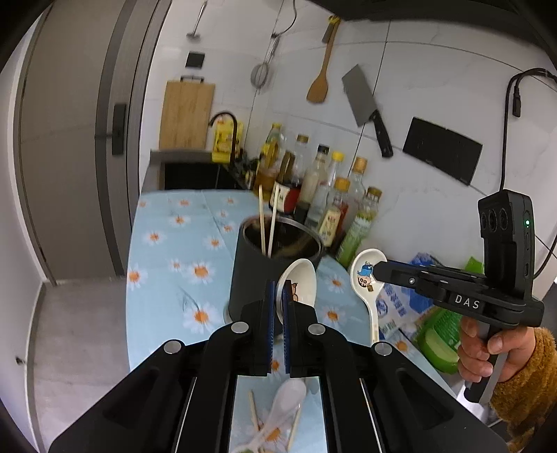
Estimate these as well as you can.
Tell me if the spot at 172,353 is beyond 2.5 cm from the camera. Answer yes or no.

yes

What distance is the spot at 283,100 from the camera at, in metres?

0.789 m

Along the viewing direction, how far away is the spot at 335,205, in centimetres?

47.4 cm

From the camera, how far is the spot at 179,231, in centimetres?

48.7 cm

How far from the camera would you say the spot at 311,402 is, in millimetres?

223 mm

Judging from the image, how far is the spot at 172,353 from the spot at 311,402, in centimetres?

26.1 cm

